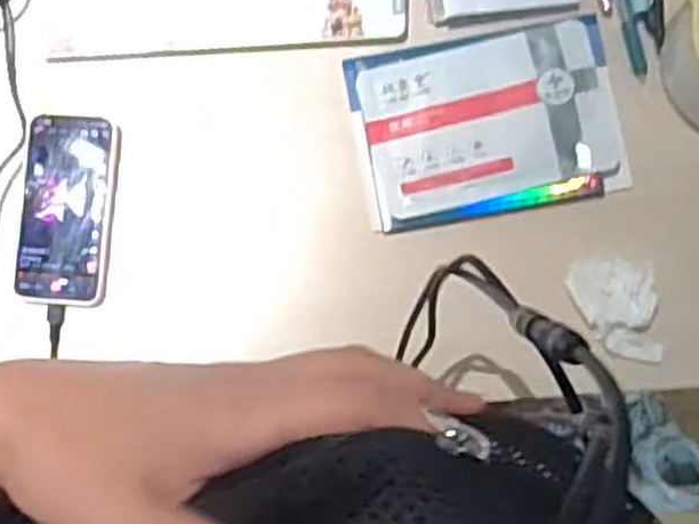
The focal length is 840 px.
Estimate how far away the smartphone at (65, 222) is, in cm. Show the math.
Opposite edges: (78, 117), (58, 306)
Physical size parallel to the image plane ≈ 15.2 cm
Size in the image = √((78 - 58)² + (306 - 117)²) = 190 px
Depth = focal length · physical size / size in the image = 840 · 15.2 / 190 = 67.2 cm
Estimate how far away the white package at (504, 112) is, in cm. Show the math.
Opposite edges: (359, 150), (614, 99)
Physical size parallel to the image plane ≈ 19.8 cm
Size in the image = √((614 - 359)² + (150 - 99)²) = 260 px
Depth = focal length · physical size / size in the image = 840 · 19.8 / 260 = 64.0 cm
